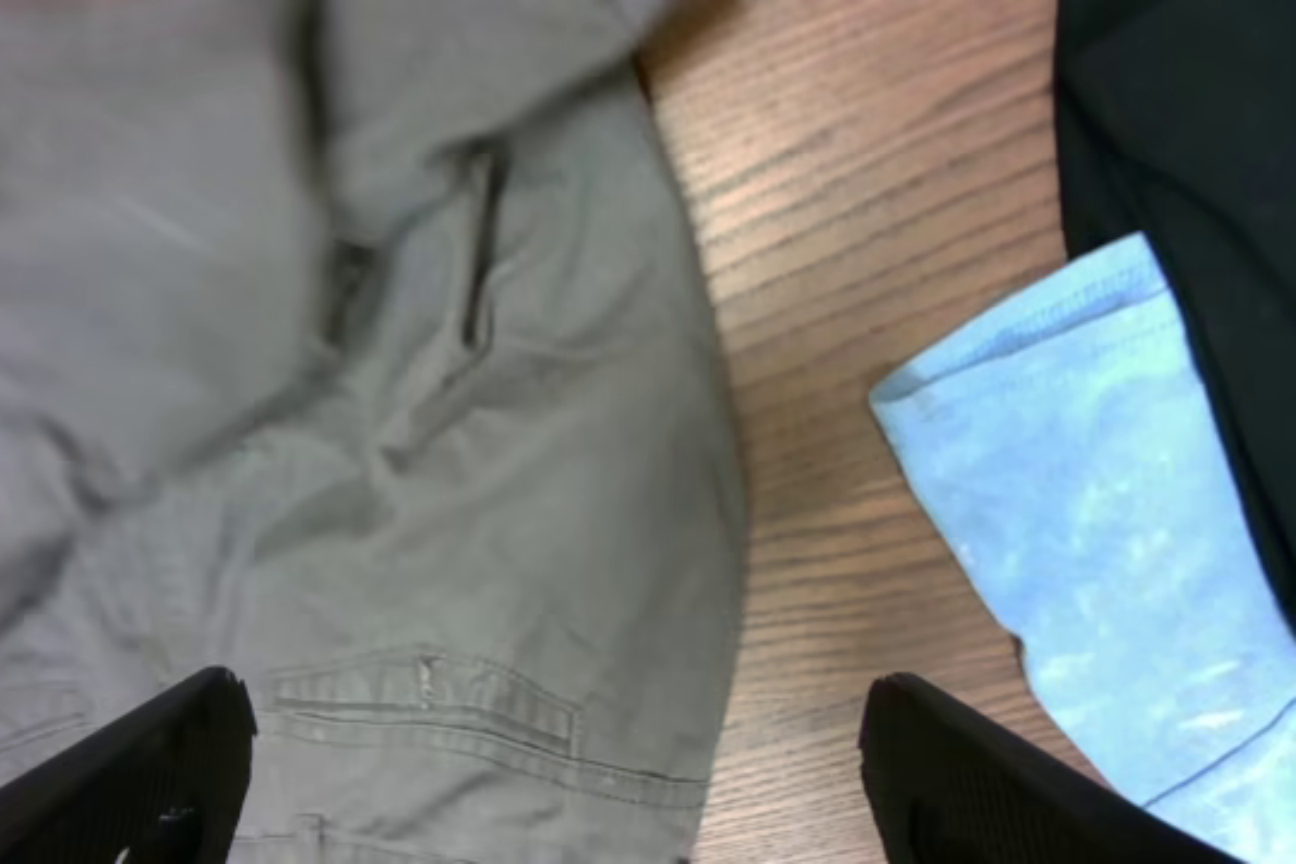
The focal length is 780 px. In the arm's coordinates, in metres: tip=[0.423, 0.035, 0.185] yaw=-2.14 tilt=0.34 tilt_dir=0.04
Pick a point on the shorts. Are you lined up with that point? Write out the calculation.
Shorts: at (274, 411)
Spot straight below the gripper: (665, 449)
Gap right in the picture ≈ -0.161 m
Gap up in the picture ≈ 0.007 m
Picture right, in the arm's axes = (cos(yaw), sin(yaw)) = (cos(-2.14), sin(-2.14)) = (-0.539, -0.842)
Picture up, in the arm's axes = (-sin(yaw), cos(yaw)) = (0.842, -0.539)
Move = gap right × picture right + gap up × picture up = -0.161 × (-0.539, -0.842) + 0.007 × (0.842, -0.539) = (0.093, 0.132) m
New position = tip + move = (0.423, 0.035) + (0.093, 0.132) = (0.516, 0.167) m
Distance to move = √(0.093² + 0.132²) = 0.161 m
Lined up (within 0.02 m)? 0.161 ≥ 0.02, so no
